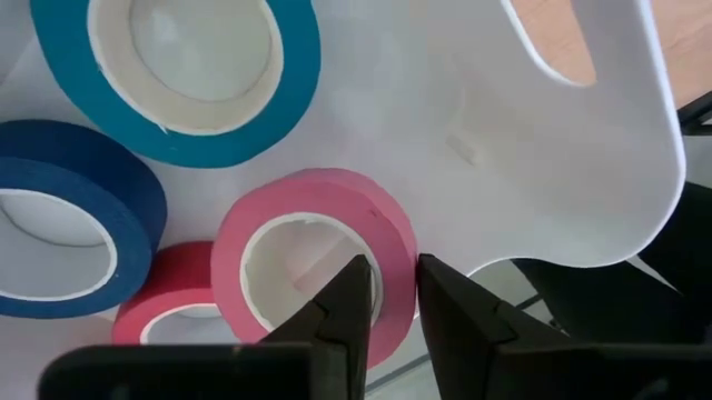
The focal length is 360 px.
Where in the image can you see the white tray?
(556, 167)

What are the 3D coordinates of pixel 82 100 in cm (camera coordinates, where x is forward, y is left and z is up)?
(8.8, 6.8, 2.5)

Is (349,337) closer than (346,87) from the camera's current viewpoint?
Yes

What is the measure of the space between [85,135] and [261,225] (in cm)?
6.4

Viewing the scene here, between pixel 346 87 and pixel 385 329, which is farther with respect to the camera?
pixel 346 87

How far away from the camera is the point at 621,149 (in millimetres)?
84

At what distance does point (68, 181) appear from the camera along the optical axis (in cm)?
9.5

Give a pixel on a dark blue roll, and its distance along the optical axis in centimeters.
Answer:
(67, 232), 12.3 centimeters

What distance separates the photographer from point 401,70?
131 millimetres

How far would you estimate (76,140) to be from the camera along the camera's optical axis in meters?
0.106

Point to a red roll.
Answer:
(167, 317)

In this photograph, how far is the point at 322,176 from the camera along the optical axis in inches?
3.98

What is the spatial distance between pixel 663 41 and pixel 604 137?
11.1cm

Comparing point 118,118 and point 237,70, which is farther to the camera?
point 237,70

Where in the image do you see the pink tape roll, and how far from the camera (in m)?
[317, 261], 0.132 m

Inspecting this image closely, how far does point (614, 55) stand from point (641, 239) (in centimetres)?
4.9

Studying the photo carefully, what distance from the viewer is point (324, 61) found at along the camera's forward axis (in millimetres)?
123

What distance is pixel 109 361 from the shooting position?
3.5 centimetres

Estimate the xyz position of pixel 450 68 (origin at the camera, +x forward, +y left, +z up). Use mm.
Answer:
(134, -34, 51)

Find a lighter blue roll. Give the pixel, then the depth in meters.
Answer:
(178, 77), 0.110 meters

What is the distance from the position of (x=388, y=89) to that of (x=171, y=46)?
73 millimetres

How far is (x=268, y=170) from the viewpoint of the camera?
0.141 metres
